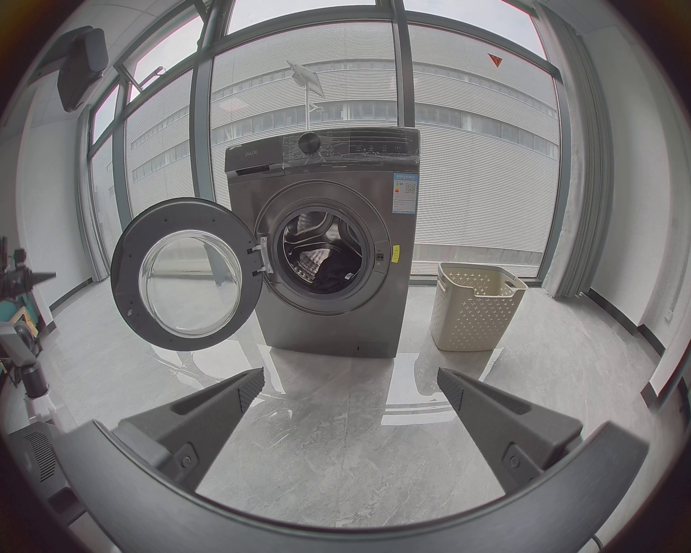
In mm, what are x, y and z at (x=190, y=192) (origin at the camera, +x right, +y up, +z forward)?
(-1332, 714, 1224)

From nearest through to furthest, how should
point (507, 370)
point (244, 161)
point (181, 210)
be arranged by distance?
point (181, 210)
point (244, 161)
point (507, 370)

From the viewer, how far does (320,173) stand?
46.8cm

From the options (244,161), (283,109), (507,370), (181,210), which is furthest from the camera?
(283,109)

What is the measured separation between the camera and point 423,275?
4.497 ft

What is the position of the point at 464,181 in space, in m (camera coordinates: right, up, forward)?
(0.784, 0.631, 1.038)

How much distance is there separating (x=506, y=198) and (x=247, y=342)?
1906 mm

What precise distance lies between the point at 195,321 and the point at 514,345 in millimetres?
1368

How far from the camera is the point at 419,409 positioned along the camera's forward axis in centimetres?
54.2

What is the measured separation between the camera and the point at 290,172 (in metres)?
0.47

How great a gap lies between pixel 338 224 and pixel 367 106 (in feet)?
3.29

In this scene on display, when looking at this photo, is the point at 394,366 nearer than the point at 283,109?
Yes

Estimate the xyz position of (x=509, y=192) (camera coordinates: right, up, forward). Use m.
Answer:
(1.183, 0.610, 1.022)

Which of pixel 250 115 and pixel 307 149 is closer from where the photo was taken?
pixel 307 149

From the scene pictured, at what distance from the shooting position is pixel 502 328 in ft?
2.20

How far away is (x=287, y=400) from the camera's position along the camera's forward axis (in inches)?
23.11

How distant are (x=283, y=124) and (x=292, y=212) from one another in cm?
99.4

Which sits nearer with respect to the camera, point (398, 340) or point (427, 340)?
point (398, 340)

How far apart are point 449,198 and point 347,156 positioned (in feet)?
3.21

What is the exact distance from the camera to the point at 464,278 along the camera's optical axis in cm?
83.9

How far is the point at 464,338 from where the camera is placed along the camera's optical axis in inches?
28.34

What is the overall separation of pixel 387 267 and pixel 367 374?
0.44 metres

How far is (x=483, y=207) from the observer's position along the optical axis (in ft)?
3.60
